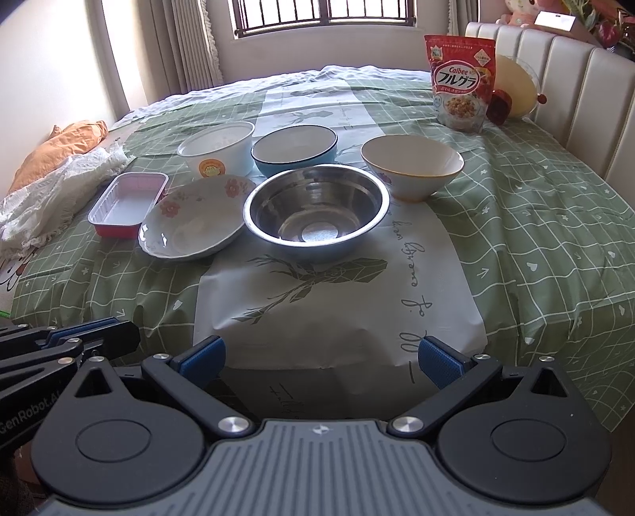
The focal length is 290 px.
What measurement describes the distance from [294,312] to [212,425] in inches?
8.70

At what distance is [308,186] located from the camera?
1.277 feet

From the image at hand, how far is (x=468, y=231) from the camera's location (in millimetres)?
345

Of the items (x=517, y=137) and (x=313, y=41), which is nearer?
(x=517, y=137)

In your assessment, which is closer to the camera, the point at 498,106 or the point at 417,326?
the point at 417,326

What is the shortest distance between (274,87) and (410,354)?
3.734 ft

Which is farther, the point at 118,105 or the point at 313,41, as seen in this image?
the point at 313,41

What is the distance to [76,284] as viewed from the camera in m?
0.347

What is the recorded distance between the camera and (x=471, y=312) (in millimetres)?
266

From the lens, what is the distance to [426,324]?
0.268 meters

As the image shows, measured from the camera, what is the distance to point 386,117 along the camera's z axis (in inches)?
26.29

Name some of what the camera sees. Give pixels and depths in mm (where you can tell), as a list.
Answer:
- red cereal bag (460, 83): 560 mm
- green checked cloth (535, 222): 347 mm
- window bars (324, 17)

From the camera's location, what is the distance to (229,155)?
43.8cm

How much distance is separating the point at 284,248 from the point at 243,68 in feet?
7.557

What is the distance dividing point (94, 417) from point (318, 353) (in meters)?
0.229

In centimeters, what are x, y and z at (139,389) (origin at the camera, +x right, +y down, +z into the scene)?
(-5.3, 3.6, 7.0)

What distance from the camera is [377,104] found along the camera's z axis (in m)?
0.745

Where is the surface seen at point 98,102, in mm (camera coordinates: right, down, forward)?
(-1341, -992, 1191)
